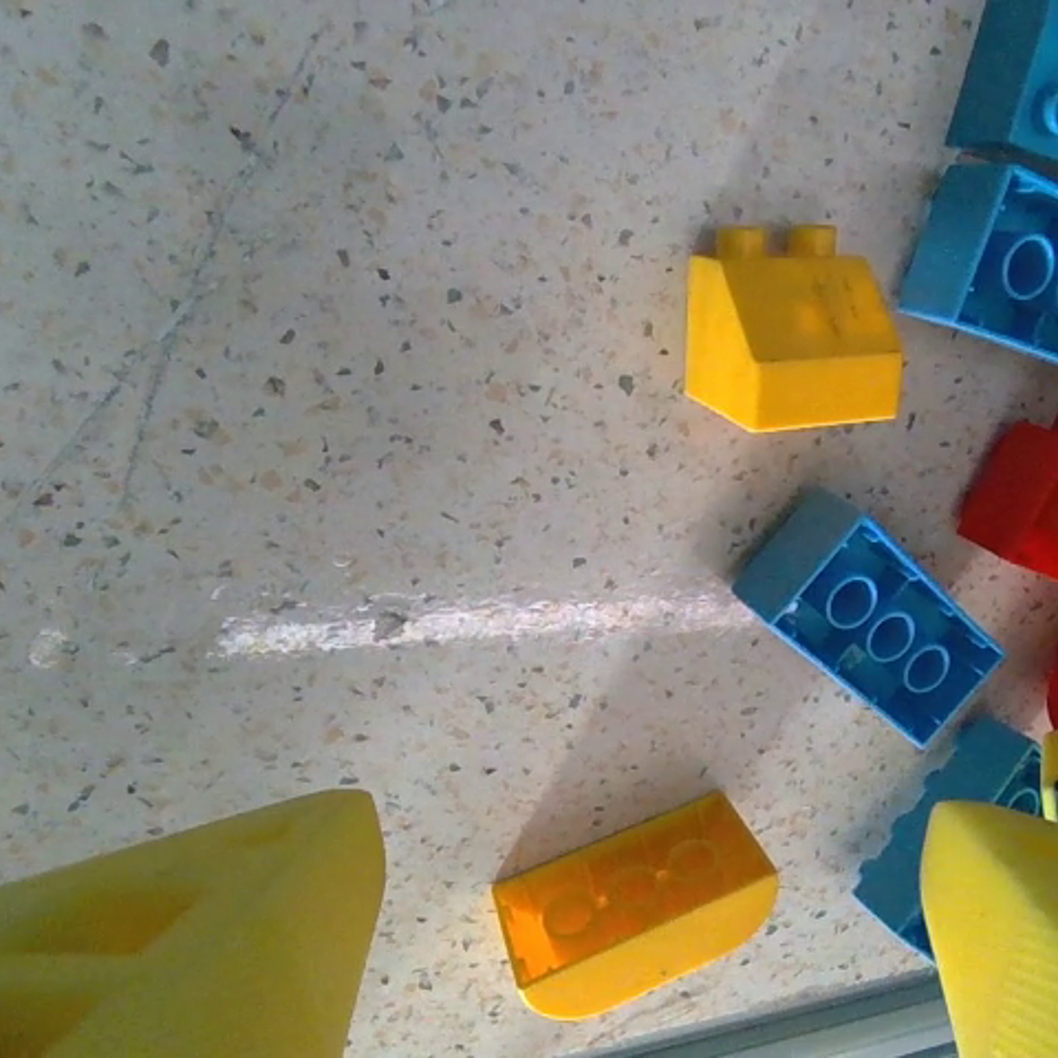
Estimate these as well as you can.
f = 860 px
What depth does the camera see the orange brick at?
Roughly 19.9 cm.
Compared to 6.9 cm, is the orange brick wider? True or false?
False.
Longest side of the orange brick — how long?
Roughly 6.3 cm.
